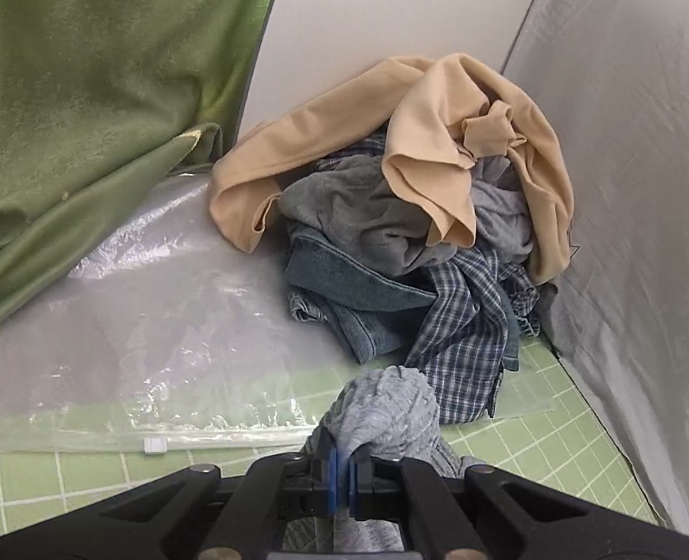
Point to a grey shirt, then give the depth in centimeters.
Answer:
(360, 212), 37.5 centimeters

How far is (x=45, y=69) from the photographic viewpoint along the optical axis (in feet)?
0.963

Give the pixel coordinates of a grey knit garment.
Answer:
(388, 408)

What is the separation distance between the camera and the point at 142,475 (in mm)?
229

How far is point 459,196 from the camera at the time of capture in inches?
13.17

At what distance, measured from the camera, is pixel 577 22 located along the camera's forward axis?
1.549ft

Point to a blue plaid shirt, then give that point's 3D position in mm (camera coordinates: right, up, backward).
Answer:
(467, 335), at (113, -49, -371)

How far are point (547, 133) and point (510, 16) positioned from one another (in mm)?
259

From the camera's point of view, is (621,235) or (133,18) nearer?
(133,18)

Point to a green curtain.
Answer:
(36,100)

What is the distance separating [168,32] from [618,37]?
0.575m

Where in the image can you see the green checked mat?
(36,486)

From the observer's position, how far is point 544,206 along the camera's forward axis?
39.8 centimetres

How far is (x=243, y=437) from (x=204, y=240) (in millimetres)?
214

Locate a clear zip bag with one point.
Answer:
(142,368)

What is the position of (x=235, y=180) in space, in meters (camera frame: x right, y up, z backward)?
(-0.110, 0.104, -0.411)

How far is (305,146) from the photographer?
0.451m

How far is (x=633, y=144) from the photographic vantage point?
44.3 cm

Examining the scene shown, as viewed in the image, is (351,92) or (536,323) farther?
(536,323)

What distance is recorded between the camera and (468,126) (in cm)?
36.1

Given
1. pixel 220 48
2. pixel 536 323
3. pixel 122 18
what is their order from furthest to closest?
pixel 536 323
pixel 220 48
pixel 122 18

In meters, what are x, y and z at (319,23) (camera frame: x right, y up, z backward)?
(-0.026, 0.289, -0.406)

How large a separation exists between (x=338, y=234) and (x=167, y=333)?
0.547 feet
